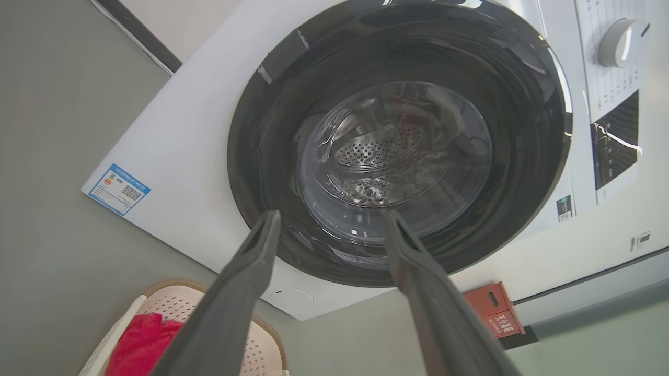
which of the spot at (338, 151) and the spot at (191, 228) does the camera see from farther away
Use a full sentence. Of the two, the spot at (338, 151) and the spot at (191, 228), the farther is the spot at (191, 228).
which of the spot at (554, 139) and the spot at (466, 36) does the camera see from farther away
Use a full sentence. Of the two, the spot at (554, 139) and the spot at (466, 36), the farther is the spot at (554, 139).
which of the spot at (591, 327) and the spot at (277, 66) does the camera see from farther away
Use a full sentence. Of the two, the spot at (591, 327) and the spot at (277, 66), the farther is the spot at (591, 327).
camera to the spot at (131, 54) distance pls
(Unit: millimetres) No need to be exact. Use a full sentence. The spot at (131, 54) sits 722 millimeters from the camera.
Length of the straight line joining the spot at (338, 151) and the spot at (191, 228) (millimetres)? No need to be exact. Use a full sentence. The 3D distance between the spot at (338, 151) and the spot at (191, 228) comes to 321 millimeters.
what is distance between the spot at (466, 36) and the spot at (277, 66)
(Unit: millimetres) No need to be exact. Use a full sentence. As the crow flies, the spot at (466, 36) to the spot at (277, 66) is 207 millimeters.
how far is the spot at (591, 327) from the spot at (554, 139) in real life
(Unit: millimetres) No need to be exact. Use a full sentence. The segment joining the spot at (554, 139) and the spot at (591, 327) has a length of 2024 millimeters.
